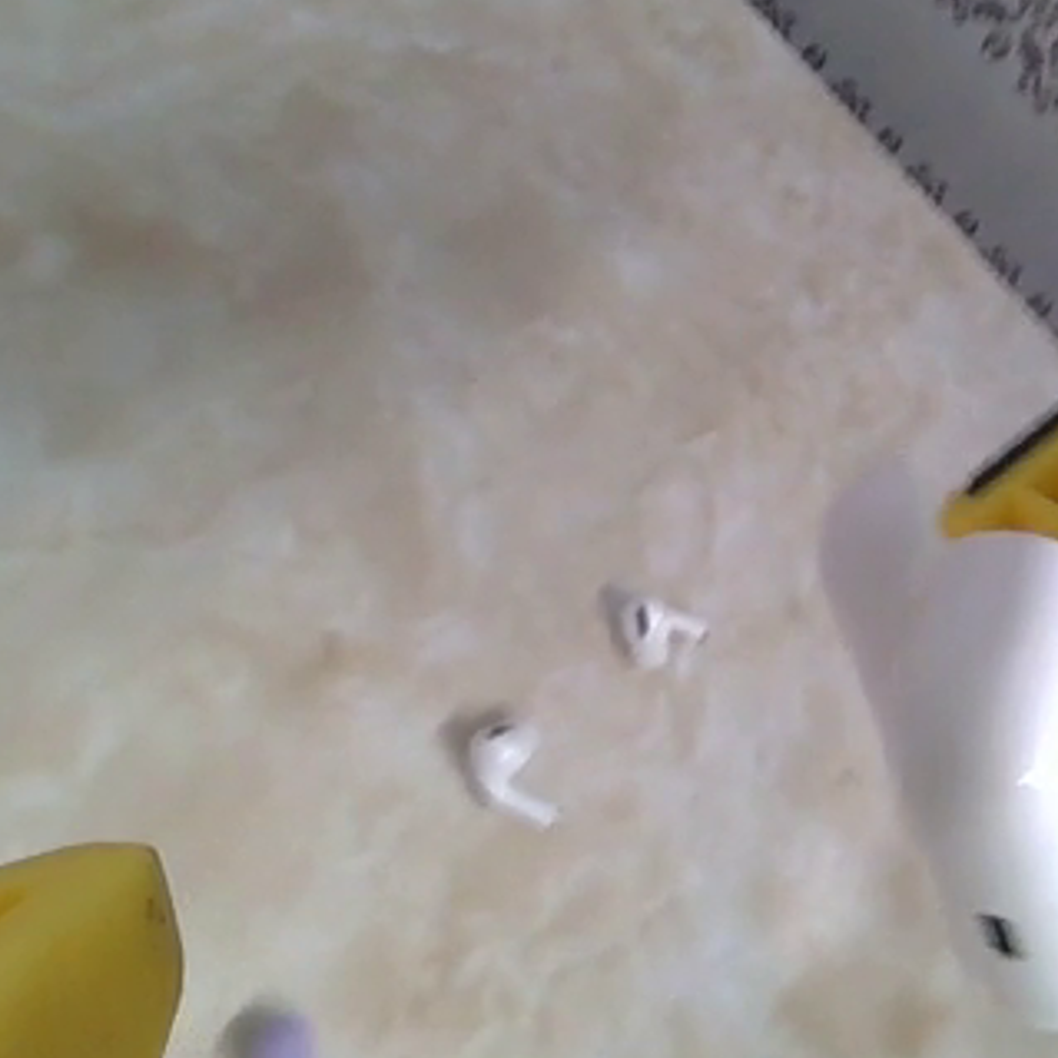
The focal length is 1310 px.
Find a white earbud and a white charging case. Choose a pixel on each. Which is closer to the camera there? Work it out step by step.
White earbud: at (499, 747), depth ≈ 34.7 cm
White charging case: at (993, 661), depth ≈ 13.5 cm
Compare the depths: 13.5 < 34.7
Closer: white charging case
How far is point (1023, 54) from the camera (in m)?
0.633
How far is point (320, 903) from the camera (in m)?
0.315
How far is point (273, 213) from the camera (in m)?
0.399
